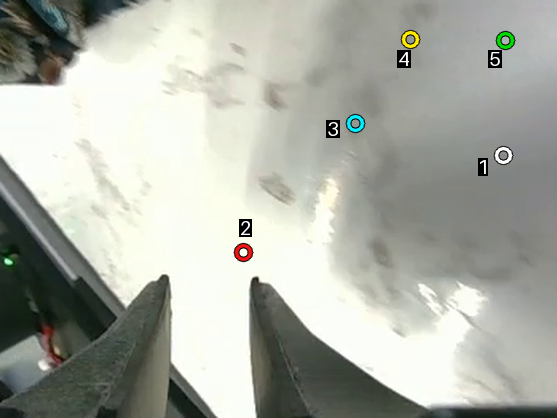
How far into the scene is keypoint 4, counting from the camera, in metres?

0.113 m.

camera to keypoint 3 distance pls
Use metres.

0.131 m.

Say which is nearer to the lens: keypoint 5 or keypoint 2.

Keypoint 5.

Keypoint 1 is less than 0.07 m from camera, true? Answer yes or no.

No.

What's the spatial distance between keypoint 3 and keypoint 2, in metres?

0.069 m.

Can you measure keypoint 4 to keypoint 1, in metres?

0.026 m.

